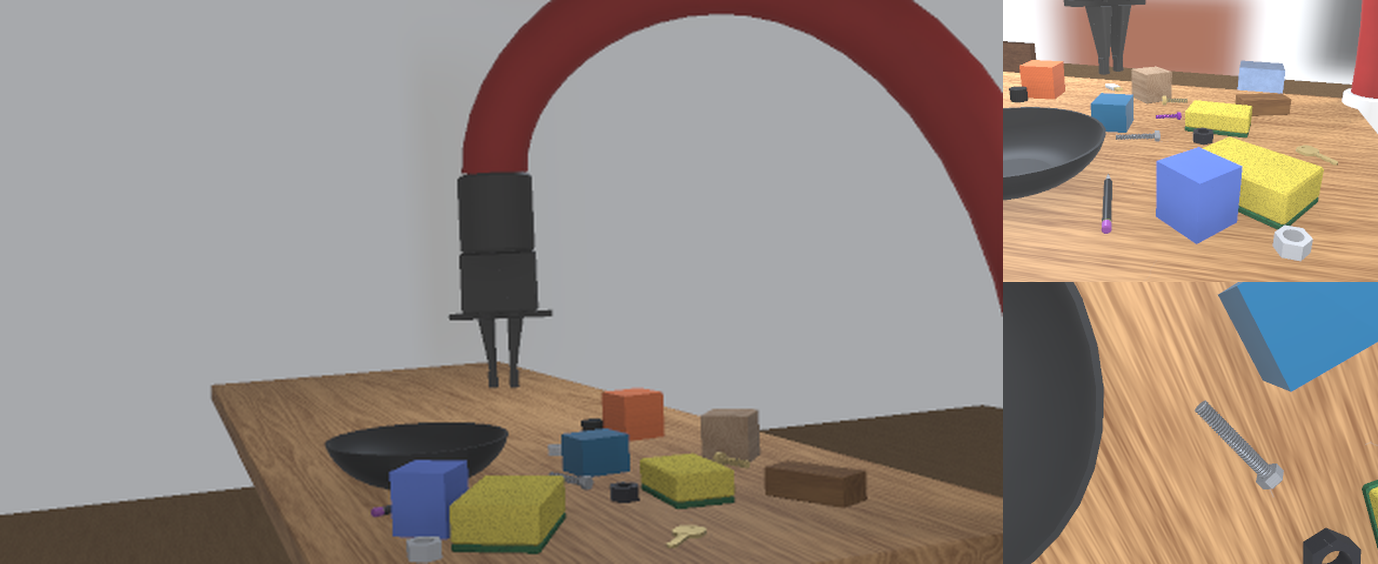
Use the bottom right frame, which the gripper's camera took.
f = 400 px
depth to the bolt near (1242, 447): 20.5 cm
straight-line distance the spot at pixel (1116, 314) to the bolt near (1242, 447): 8.9 cm
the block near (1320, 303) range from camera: 16.4 cm
